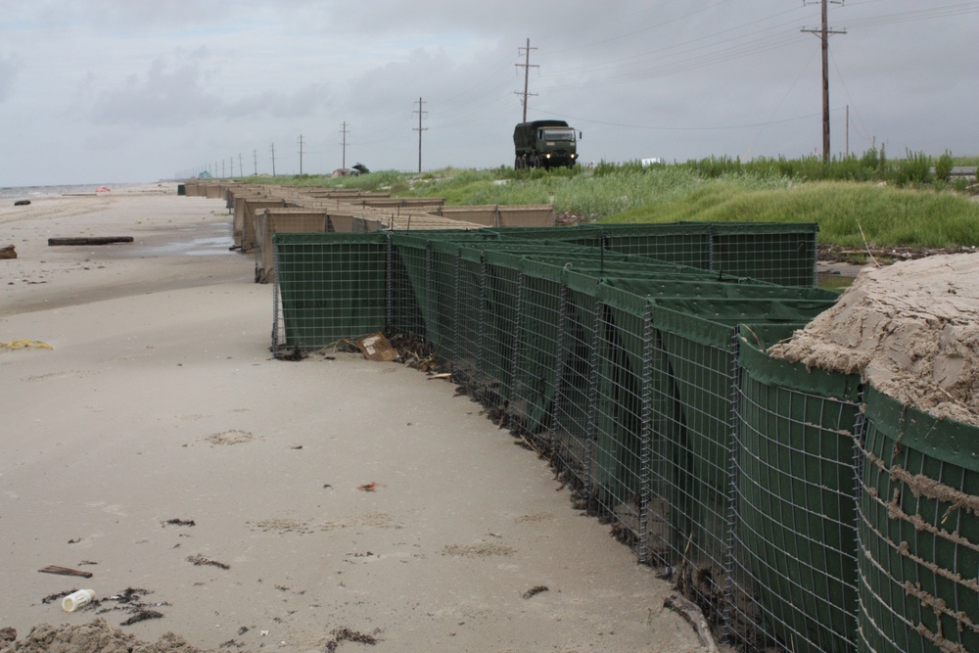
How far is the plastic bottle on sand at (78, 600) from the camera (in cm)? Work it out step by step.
Opposite edges: (62, 608), (94, 591)
True span: about 16.4 cm
Span in pixels = sqrt((94 - 62)^2 + (608 - 591)^2) = 36 px
Focal length: about 1020 px
Distance = focal length * true span / span in pixels = 1020 * 16.4 / 36 = 464.7 cm
